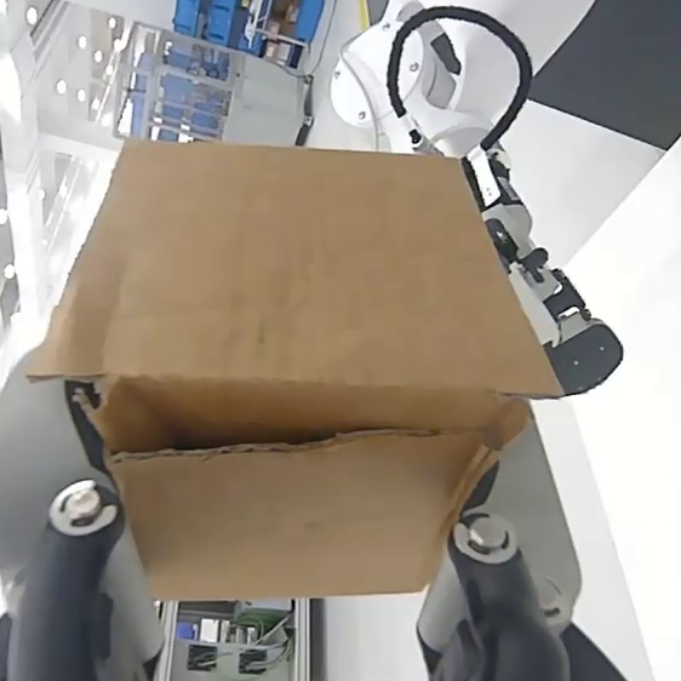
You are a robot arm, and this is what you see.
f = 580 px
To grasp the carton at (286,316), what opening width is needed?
The carton at (286,316) measures 84 millimetres across.
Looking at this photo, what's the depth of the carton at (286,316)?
The carton at (286,316) appears at a camera distance of 97 millimetres.
